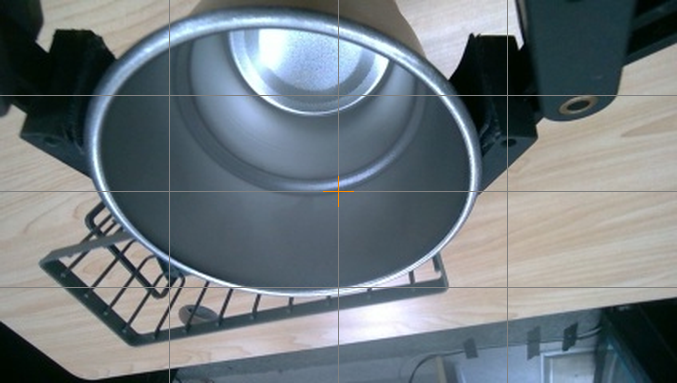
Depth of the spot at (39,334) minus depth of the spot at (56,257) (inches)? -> 9.3 inches
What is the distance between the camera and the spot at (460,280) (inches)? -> 13.6 inches
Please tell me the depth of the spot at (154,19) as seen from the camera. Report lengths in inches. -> 9.0 inches
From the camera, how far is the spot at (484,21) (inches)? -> 8.7 inches
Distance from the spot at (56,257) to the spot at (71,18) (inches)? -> 6.3 inches
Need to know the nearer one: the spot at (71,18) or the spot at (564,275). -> the spot at (71,18)
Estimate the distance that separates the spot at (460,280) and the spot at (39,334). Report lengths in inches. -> 20.7 inches
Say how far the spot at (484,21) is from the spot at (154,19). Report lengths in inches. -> 8.5 inches
